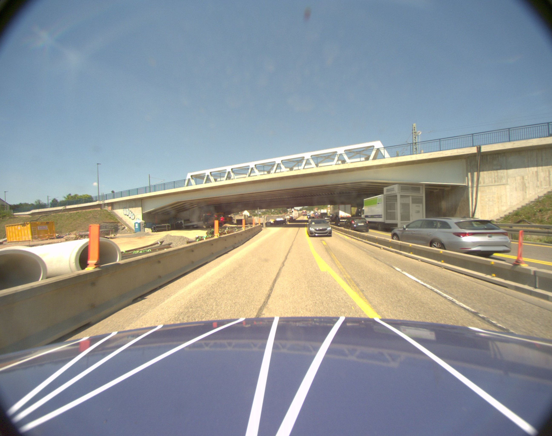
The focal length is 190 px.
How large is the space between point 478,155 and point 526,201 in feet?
18.4

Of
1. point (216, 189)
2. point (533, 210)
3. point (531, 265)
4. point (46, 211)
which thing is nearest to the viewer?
point (531, 265)

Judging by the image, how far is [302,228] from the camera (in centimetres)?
2781

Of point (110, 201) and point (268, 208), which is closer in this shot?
point (110, 201)

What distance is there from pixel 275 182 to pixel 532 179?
83.4 ft

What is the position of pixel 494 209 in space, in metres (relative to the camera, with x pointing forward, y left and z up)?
(18.54, -20.77, 1.06)

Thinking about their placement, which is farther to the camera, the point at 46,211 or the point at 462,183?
the point at 46,211

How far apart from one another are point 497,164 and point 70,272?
29878mm

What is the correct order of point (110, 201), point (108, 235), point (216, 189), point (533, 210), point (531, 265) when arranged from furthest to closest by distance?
point (110, 201) → point (216, 189) → point (108, 235) → point (533, 210) → point (531, 265)

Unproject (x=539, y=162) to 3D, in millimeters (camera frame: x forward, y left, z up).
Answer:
(17355, -23498, 5176)

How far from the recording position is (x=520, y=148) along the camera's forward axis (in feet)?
56.1

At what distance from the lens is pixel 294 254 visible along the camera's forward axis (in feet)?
28.9

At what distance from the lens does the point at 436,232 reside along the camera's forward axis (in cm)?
758

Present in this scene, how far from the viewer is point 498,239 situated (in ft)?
18.1

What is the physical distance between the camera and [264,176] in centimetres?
2667

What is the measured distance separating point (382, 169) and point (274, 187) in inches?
542

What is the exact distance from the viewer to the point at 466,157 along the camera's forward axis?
19058mm

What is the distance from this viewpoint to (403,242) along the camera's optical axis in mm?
9194

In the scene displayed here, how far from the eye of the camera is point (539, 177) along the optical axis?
17.4 m

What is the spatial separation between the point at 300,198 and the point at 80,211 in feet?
175

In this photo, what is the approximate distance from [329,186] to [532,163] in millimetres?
18452

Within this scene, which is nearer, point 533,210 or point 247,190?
point 533,210

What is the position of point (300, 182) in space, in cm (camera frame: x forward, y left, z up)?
(2635, -319, 511)
